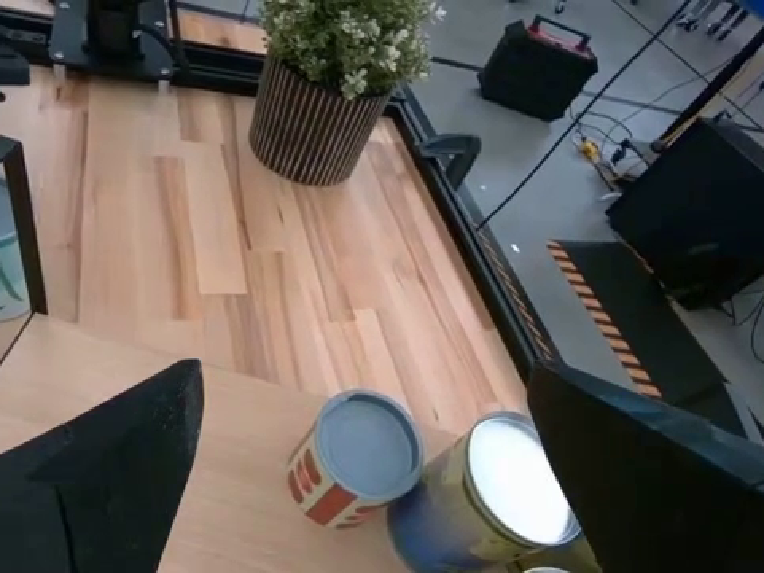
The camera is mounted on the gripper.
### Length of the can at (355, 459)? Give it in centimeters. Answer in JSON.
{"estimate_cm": 8.2}

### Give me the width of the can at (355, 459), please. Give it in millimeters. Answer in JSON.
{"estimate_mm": 57}

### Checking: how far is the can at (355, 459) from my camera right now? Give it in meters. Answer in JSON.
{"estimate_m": 0.285}

